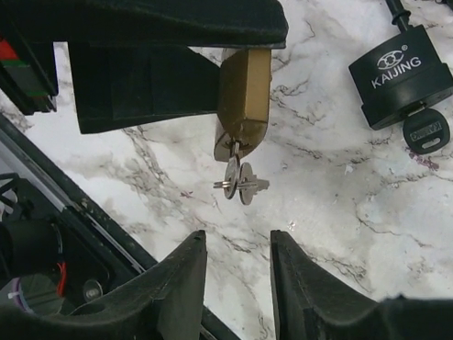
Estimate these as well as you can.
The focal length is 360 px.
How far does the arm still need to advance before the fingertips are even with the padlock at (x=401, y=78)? That'd be 120 mm.
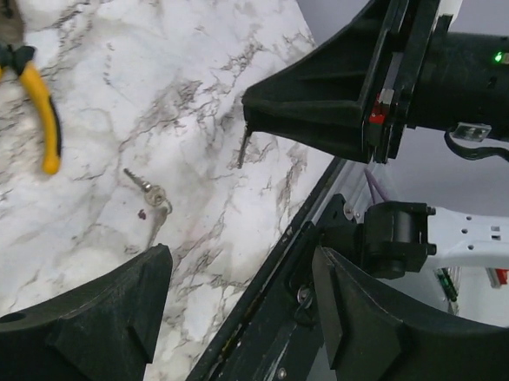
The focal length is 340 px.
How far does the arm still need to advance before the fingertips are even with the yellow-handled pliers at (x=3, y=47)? That'd be 158 mm.
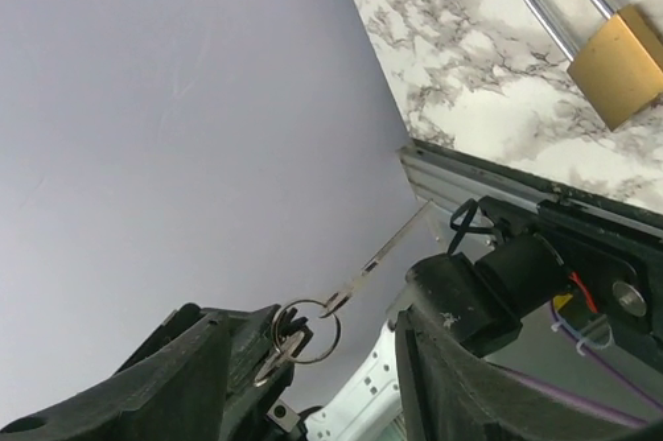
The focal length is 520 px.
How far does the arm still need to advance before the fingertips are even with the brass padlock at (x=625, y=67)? That'd be 154 mm.
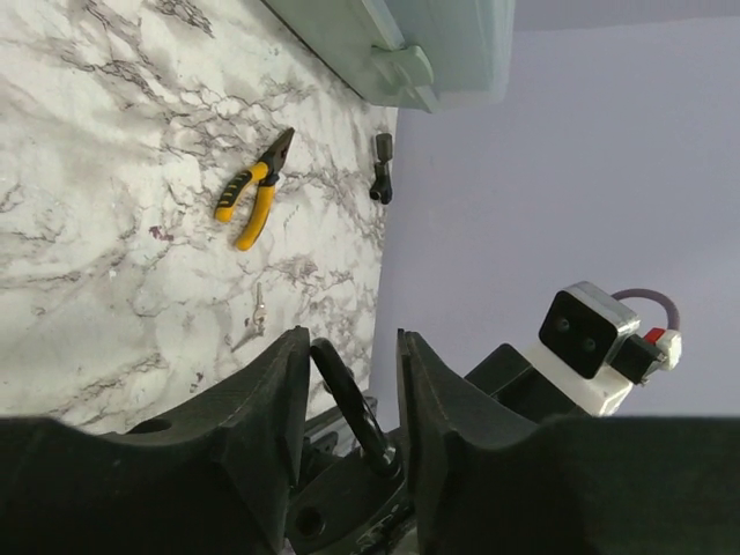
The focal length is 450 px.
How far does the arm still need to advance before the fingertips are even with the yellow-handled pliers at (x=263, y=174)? That'd be 275 mm.
